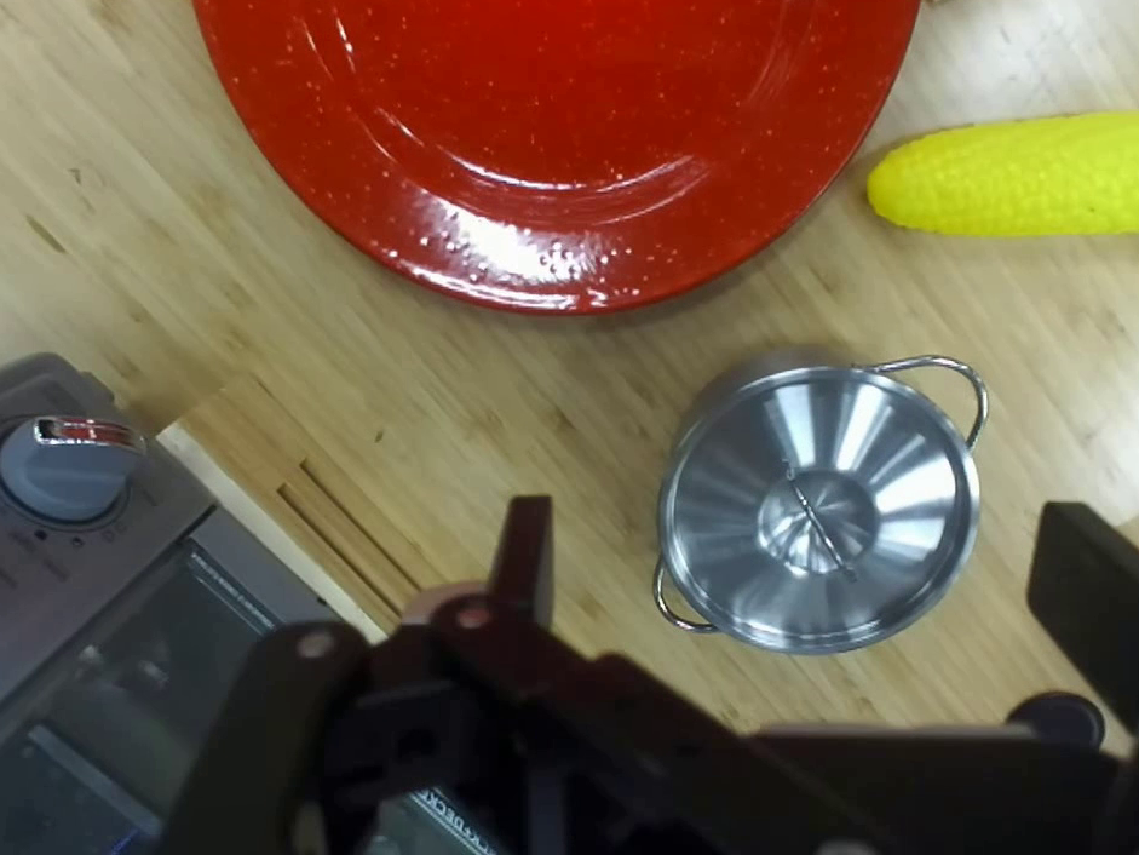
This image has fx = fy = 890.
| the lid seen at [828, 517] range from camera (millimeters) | 331 |
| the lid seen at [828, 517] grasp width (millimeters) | 119 |
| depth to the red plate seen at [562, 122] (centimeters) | 34.0 |
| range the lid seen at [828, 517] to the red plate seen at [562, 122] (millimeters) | 181 |
